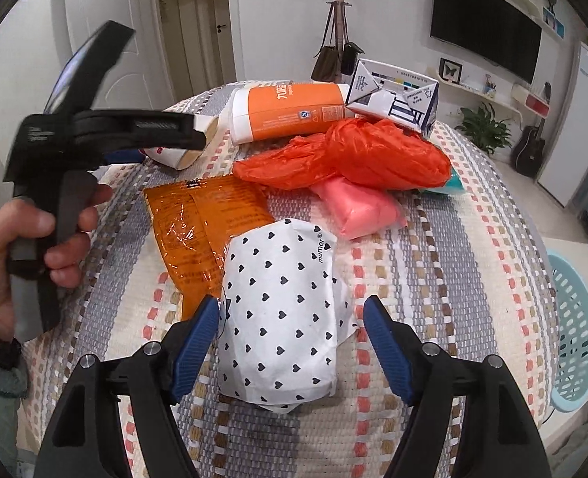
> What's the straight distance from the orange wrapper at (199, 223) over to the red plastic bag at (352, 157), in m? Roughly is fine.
Just about 0.10 metres.
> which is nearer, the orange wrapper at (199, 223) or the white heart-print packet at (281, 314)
The nearer one is the white heart-print packet.
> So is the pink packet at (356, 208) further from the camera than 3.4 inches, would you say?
yes
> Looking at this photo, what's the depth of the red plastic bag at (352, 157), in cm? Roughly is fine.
Roughly 13 centimetres from the viewpoint.
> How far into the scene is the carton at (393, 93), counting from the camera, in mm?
It's 119 millimetres away.
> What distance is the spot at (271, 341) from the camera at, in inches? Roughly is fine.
4 inches, roughly.
